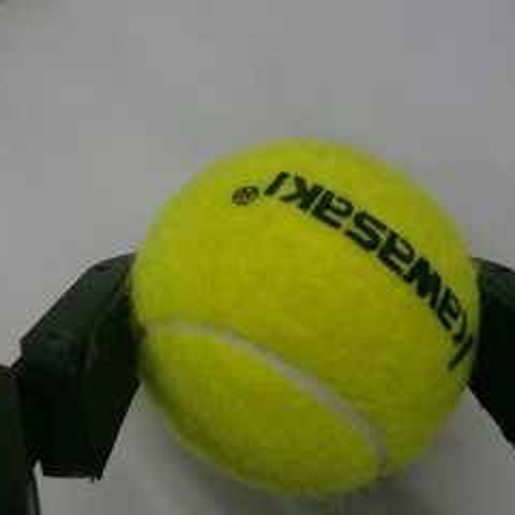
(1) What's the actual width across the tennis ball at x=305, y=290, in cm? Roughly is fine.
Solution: Approx. 6 centimetres
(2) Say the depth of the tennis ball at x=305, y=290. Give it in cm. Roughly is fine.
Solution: Approx. 7 centimetres
